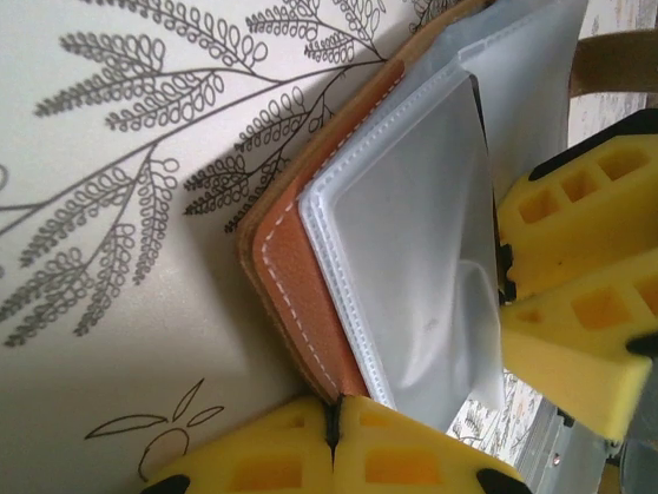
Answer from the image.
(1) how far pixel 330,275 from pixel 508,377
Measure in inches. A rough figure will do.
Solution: Somewhere around 7 in.
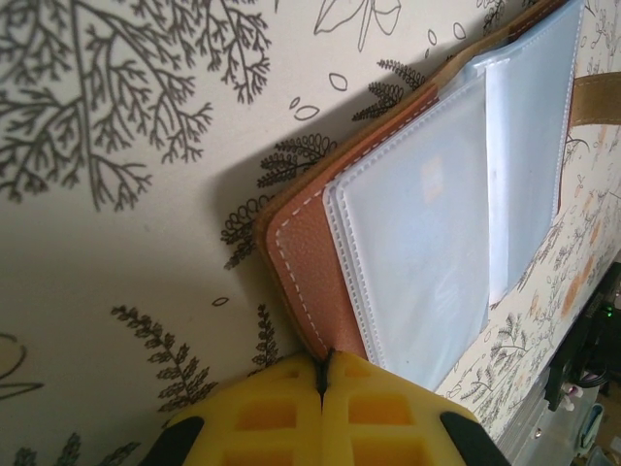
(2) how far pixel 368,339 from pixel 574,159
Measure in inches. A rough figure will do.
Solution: Somewhere around 7 in.
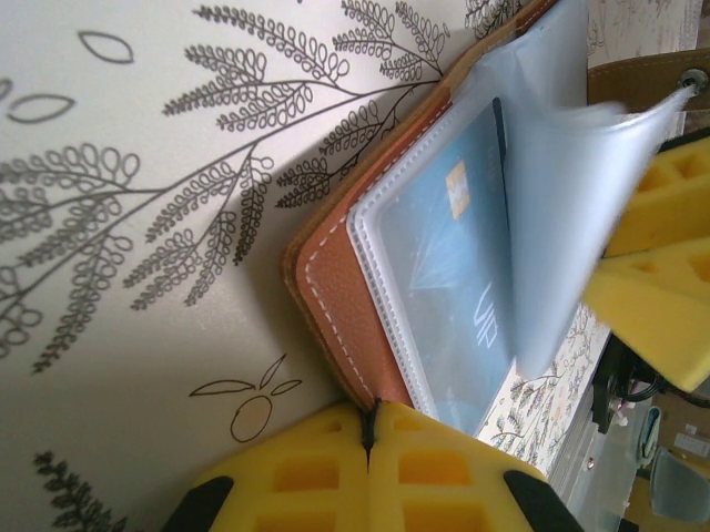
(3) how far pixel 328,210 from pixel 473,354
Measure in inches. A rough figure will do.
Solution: Somewhere around 3 in.
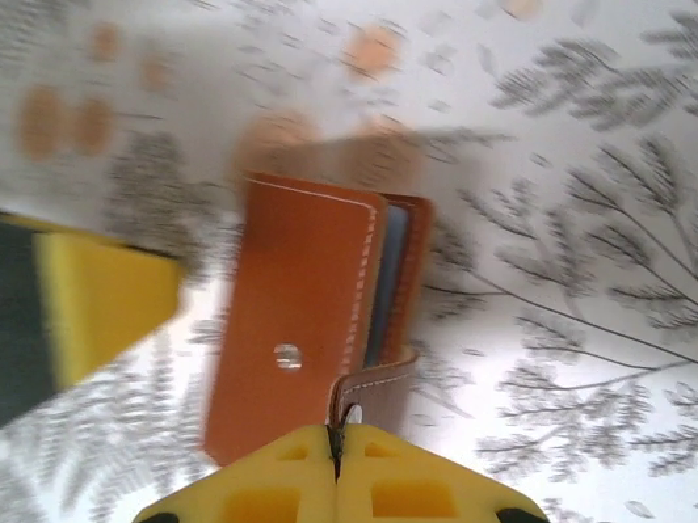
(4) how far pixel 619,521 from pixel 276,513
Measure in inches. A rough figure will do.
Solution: Somewhere around 4 in.
